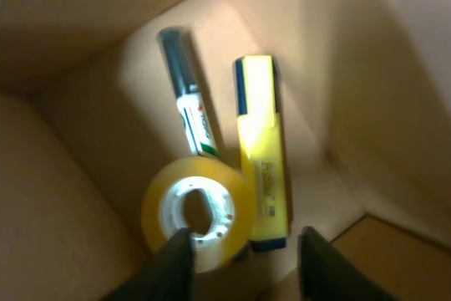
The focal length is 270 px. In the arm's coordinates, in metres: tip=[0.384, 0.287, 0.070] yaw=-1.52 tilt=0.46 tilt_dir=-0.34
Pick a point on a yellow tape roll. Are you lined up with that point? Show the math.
Yellow tape roll: at (196, 172)
Going straight down, the gripper lands at: (230, 218)
Error right in the picture: about -0.017 m
Error up in the picture: about 0.023 m
Picture right, in the arm's axes = (cos(yaw), sin(yaw)) = (cos(-1.52), sin(-1.52)) = (0.051, -0.999)
Picture up, in the arm's axes = (-sin(yaw), cos(yaw)) = (0.999, 0.051)
Move = error right * picture right + error up * picture up = -0.017 * (0.051, -0.999) + 0.023 * (0.999, 0.051) = (0.022, 0.018) m
Target = tip + move = (0.384, 0.287) + (0.022, 0.018) = (0.406, 0.305) m
Distance to move = sqrt(0.022^2 + 0.018^2) = 0.028 m
Lined up (within 0.02 m)? 0.028 >= 0.02, so no
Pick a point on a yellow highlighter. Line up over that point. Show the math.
Yellow highlighter: at (258, 121)
Going straight down, the gripper lands at: (230, 218)
Error right in the picture: about 0.018 m
Error up in the picture: about 0.050 m
Picture right, in the arm's axes = (cos(yaw), sin(yaw)) = (cos(-1.52), sin(-1.52)) = (0.051, -0.999)
Picture up, in the arm's axes = (-sin(yaw), cos(yaw)) = (0.999, 0.051)
Move = error right * picture right + error up * picture up = 0.018 * (0.051, -0.999) + 0.050 * (0.999, 0.051) = (0.051, -0.015) m
Target = tip + move = (0.384, 0.287) + (0.051, -0.015) = (0.435, 0.272) m
Distance to move = sqrt(0.051^2 + (-0.015)^2) = 0.053 m
Lined up to begin with (within 0.02 m)? 0.053 >= 0.02, so no
